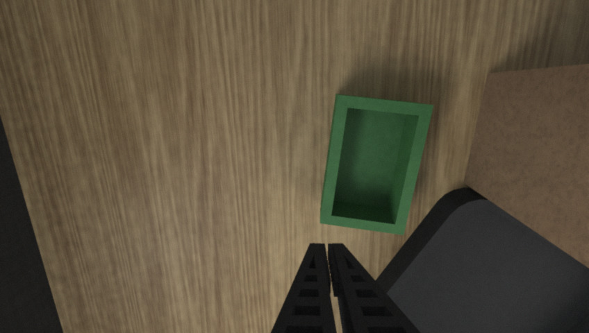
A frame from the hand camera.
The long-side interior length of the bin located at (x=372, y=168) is 0.082 meters.
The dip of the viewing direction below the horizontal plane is 74°.
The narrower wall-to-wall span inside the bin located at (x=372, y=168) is 0.048 meters.
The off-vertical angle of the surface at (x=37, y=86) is 90°.
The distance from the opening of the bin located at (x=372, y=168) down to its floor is 0.031 meters.
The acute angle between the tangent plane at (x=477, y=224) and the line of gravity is 90°.
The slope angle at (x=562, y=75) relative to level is 90°.
